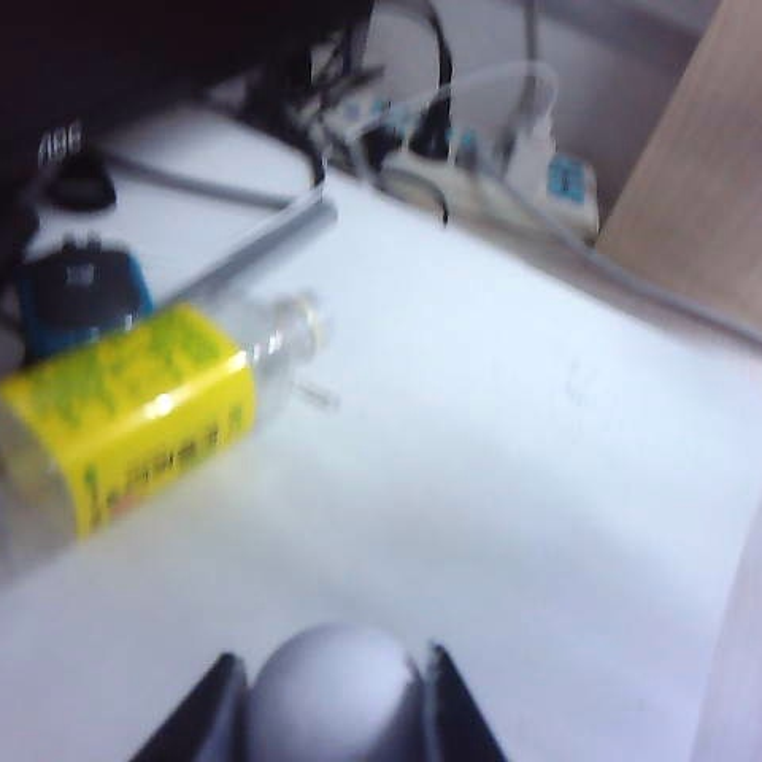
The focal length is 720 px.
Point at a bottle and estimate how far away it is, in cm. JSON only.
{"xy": [84, 432], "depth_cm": 25.3}
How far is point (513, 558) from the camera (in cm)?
33.2
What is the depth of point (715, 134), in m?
0.524
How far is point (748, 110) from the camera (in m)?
0.506
